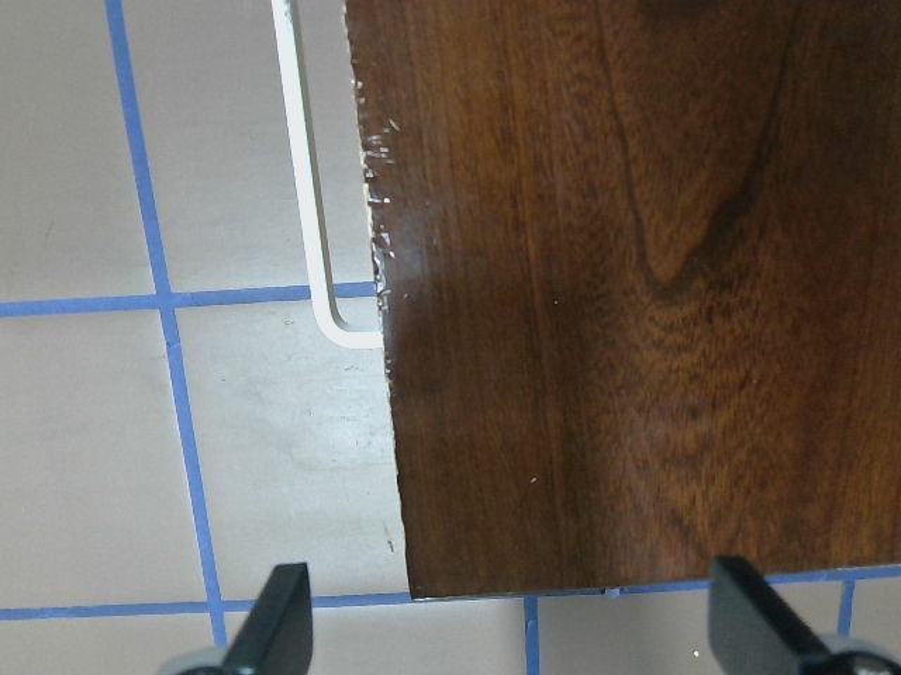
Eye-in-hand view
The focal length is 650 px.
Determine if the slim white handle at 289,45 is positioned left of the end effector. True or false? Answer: True
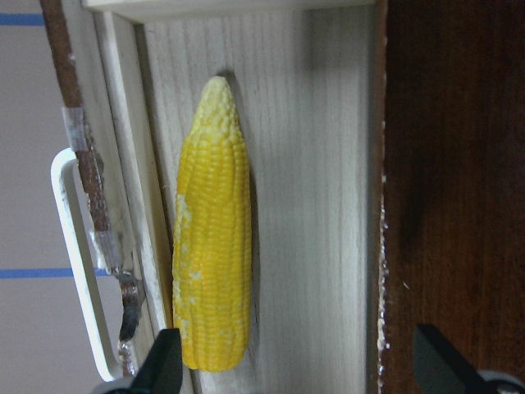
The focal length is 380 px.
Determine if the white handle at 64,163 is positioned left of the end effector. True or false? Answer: True
